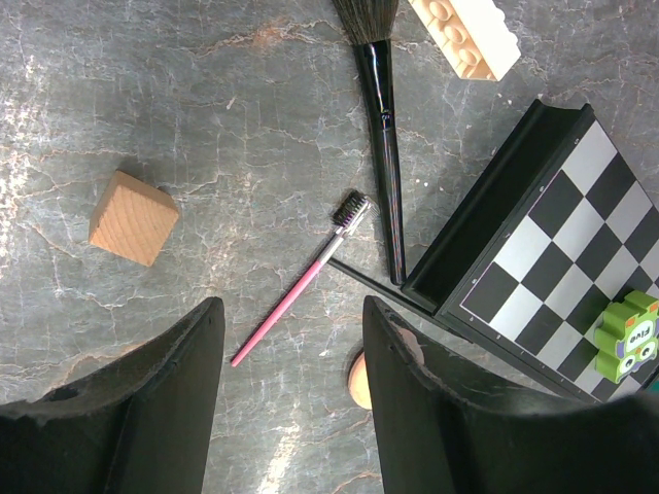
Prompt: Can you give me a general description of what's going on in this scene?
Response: A gripper's two dark fingers reach in over a grey, stone-patterned surface with assorted small items scattered on it. There are a couple of brushes, some blocks, a round pinkish item partly hidden by a finger, and a black case with a checkered board on the right. A bright green piece with a cartoon-like face sits on the checkered board.

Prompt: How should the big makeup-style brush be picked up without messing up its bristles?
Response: Grip it by the middle of its glossy black handle and keep clear of the soft bristles.

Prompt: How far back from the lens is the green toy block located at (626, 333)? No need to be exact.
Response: 14 inches

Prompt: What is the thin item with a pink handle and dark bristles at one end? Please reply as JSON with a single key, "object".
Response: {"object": "small brush"}

